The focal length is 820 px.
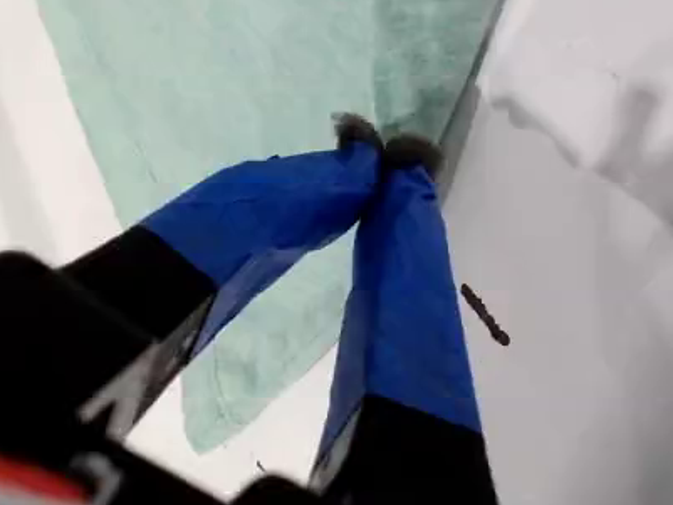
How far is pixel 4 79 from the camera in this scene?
0.373 metres

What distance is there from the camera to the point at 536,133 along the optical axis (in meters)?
0.153

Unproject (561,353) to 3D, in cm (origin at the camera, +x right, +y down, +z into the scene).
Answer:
(4.2, 1.9, 15.4)

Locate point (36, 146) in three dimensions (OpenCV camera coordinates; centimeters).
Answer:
(-12.7, -4.5, 35.5)

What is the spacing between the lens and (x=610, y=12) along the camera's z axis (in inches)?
5.49

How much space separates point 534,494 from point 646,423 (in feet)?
0.098

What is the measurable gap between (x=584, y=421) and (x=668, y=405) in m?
0.017

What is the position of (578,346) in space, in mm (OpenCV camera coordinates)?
(45, 17, 151)

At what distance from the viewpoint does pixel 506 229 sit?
0.161m

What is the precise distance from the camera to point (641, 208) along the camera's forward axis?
13.9 centimetres

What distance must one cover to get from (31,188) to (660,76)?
11.52 inches

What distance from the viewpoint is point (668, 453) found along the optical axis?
0.458 feet

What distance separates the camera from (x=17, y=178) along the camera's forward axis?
37.1 centimetres

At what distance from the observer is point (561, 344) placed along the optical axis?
0.504 feet

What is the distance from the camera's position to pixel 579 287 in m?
0.150
